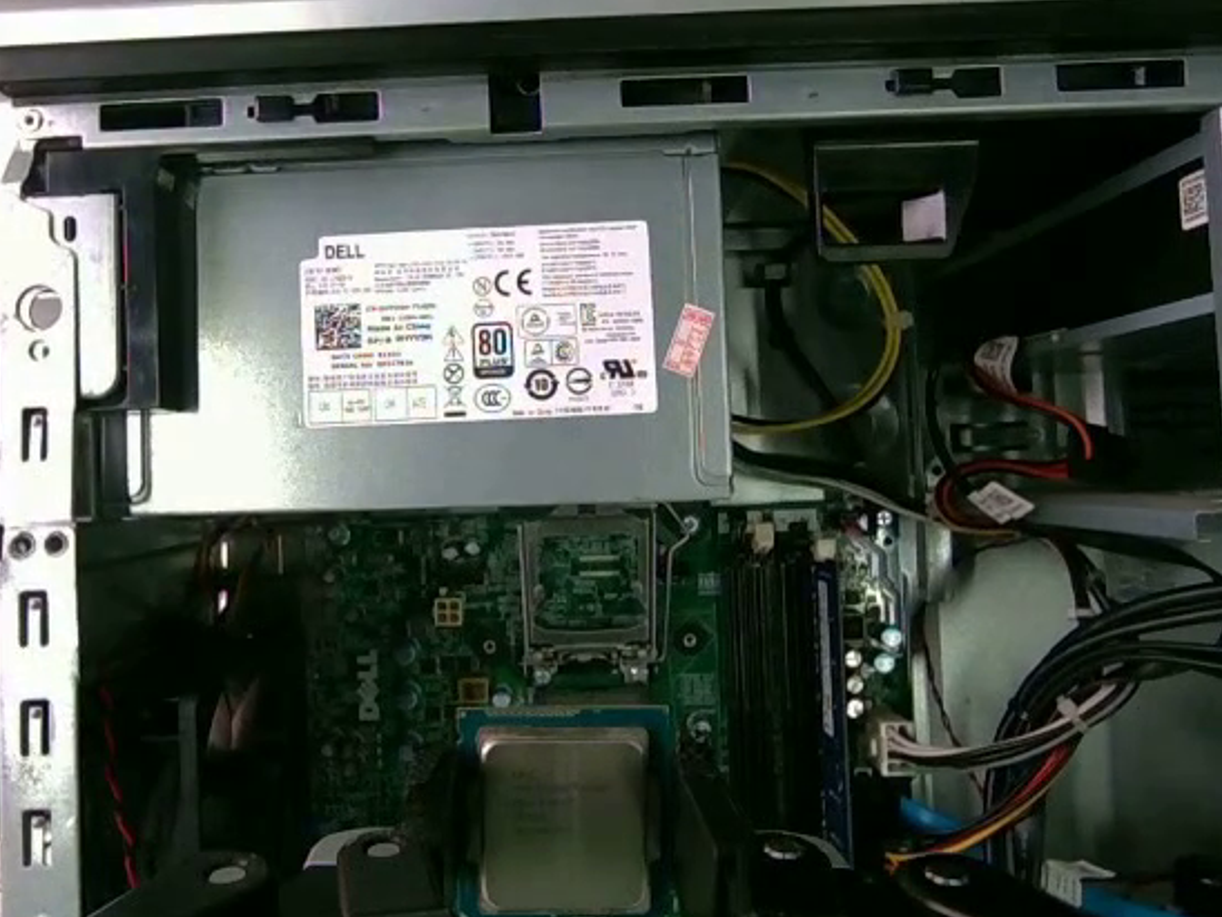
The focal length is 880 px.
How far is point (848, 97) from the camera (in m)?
0.184
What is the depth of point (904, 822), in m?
0.301
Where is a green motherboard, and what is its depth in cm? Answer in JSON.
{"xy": [386, 636], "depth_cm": 33.2}
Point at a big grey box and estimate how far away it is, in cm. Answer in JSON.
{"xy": [451, 324], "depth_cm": 19.4}
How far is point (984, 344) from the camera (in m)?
0.287
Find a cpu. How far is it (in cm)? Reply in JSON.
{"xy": [560, 822], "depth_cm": 15.4}
